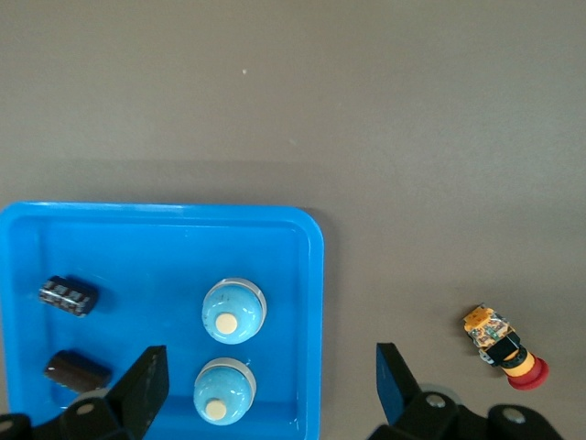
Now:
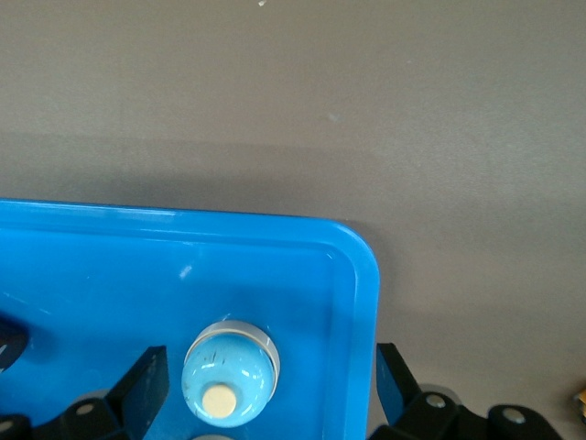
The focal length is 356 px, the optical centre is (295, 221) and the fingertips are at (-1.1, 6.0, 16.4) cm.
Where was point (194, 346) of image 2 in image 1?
[209, 293]
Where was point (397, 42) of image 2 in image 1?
[331, 92]
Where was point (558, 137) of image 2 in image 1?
[437, 148]
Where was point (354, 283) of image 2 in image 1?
[308, 248]
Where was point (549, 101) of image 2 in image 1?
[430, 125]
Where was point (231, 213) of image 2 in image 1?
[228, 205]
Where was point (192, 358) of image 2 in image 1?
[208, 301]
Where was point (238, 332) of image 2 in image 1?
[238, 283]
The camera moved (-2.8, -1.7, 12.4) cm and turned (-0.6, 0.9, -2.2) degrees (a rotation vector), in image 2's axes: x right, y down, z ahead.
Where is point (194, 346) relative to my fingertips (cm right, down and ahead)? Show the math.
In image 1: (209, 293)
Lens distortion: small
Without the rotation = (209, 293) rotated by (0.6, -0.9, 2.2) degrees = (201, 286)
Disparity in y = 286 - 346 = -60 px
Pixels from centre = 286 - 221 = 65 px
Depth = (focal length * move down - pixels from centre * move ahead) / disparity = (356 * (-1.7) - 65 * 12.4) / (-60) = (-605.2 - 806) / (-60) = -1411.2 / (-60) = 23.5 cm
Right of the camera = (x - centre x) * depth / focal length = (194 - 295) * 23.5 / 356 = -6.7 cm
Down from the camera = (y - centre y) * depth / focal length = (346 - 221) * 23.5 / 356 = 8.3 cm
Offset = (right, down, depth) - fingertips = (-6.7, 8.3, 23.5) - (-1.1, 6.0, 16.4) = (-5.6, 2.3, 7.1) cm
Between the fingers? no
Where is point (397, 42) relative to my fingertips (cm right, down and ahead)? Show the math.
In image 1: (331, 92)
Lens distortion: small
Without the rotation = (331, 92) rotated by (0.6, -0.9, 2.2) degrees = (330, 89)
Disparity in x = 330 - 397 = -67 px
Pixels from centre = 330 - 295 = 35 px
Depth = (focal length * move right - pixels from centre * move ahead) / disparity = (356 * (-2.8) - 35 * 12.4) / (-67) = (-996.8 - 434) / (-67) = -1430.8 / (-67) = 21.4 cm
Right of the camera = (x - centre x) * depth / focal length = (397 - 295) * 21.4 / 356 = 6.1 cm
Down from the camera = (y - centre y) * depth / focal length = (42 - 221) * 21.4 / 356 = -10.8 cm
Offset = (right, down, depth) - fingertips = (6.1, -10.8, 21.4) - (-1.1, 6.0, 16.4) = (7.2, -16.8, 5.0) cm
Between the fingers? no
